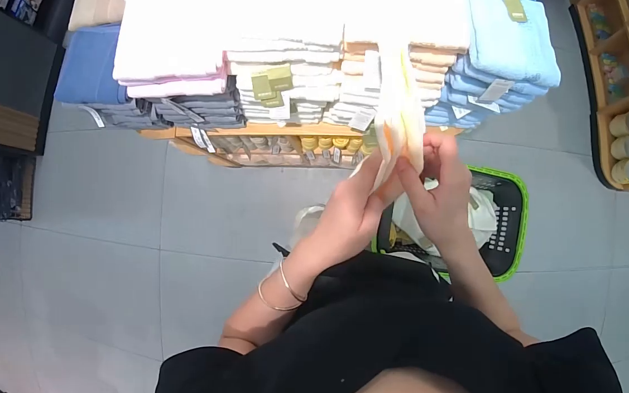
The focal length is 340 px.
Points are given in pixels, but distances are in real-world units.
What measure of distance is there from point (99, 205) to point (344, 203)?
1.874 metres

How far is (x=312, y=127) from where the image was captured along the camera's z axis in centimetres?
84.7

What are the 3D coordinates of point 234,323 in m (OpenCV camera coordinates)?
(-0.103, 0.162, 0.411)

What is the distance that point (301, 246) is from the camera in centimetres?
36.7

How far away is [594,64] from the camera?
1.362 m

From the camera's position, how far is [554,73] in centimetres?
45.5

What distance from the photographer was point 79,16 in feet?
1.857

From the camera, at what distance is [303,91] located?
611 mm

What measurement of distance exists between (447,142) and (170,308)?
1.626 meters

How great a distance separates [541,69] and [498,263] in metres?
0.865

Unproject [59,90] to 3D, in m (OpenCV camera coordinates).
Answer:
(-0.550, -0.225, 0.562)

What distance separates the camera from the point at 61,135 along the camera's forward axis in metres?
1.610

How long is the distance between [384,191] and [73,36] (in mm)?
746

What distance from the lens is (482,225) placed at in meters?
1.176

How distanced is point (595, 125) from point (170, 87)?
199.5 cm

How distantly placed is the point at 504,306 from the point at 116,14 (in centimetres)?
86.9

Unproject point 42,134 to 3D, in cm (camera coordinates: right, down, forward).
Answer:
(-173.7, -39.2, 165.6)

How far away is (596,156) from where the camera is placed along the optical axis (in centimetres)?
139.6
